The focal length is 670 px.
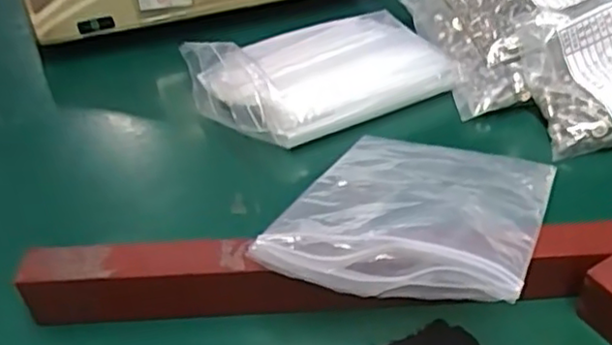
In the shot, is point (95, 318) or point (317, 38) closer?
point (95, 318)

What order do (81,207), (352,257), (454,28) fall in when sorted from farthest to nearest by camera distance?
(454,28), (81,207), (352,257)

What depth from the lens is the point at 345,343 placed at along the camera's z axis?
1.248 ft

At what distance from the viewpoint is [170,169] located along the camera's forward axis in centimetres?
53.3

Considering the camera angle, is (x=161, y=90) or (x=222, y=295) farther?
(x=161, y=90)

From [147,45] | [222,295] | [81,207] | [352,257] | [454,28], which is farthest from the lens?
[147,45]

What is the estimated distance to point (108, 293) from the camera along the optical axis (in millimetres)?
401

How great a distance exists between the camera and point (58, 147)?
0.590 m

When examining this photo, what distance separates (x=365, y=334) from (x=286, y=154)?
19.2 cm

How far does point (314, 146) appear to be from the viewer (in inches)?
21.18

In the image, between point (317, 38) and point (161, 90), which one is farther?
point (161, 90)

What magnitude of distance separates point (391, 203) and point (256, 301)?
0.100 m

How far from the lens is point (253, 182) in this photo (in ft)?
1.670

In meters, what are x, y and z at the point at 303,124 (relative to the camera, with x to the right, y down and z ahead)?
(-0.001, -0.036, 0.526)

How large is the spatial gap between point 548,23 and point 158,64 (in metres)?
0.371

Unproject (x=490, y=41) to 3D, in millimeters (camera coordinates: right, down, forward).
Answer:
(153, -109, 551)

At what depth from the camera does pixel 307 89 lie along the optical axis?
0.536 metres

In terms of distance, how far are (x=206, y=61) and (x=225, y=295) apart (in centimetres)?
25.0

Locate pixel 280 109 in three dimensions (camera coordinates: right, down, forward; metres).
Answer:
(-0.018, -0.047, 0.530)

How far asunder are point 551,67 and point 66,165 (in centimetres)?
39.1

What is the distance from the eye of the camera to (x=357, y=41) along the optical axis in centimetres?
58.4

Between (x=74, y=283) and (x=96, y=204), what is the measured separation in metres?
0.132

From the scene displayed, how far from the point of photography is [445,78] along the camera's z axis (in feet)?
1.831
